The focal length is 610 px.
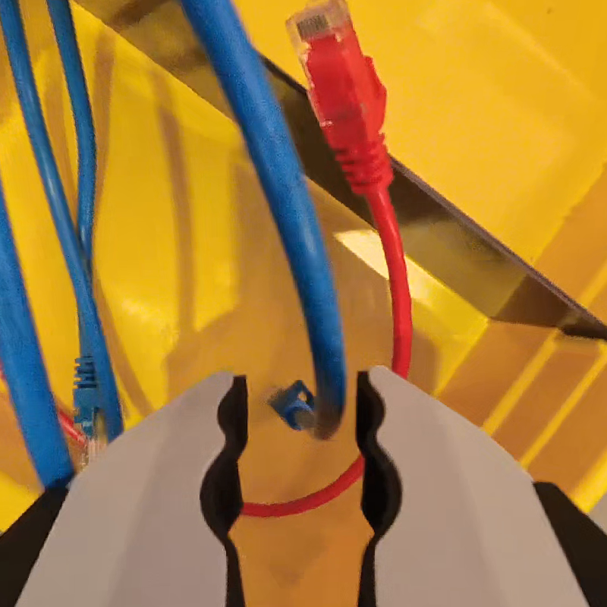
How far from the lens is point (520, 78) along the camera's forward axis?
0.236 meters

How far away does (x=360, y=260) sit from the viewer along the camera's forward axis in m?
0.232

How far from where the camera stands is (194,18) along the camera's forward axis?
0.095 metres

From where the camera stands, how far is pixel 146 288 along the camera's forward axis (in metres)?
0.229

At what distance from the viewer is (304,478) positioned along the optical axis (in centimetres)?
23.0
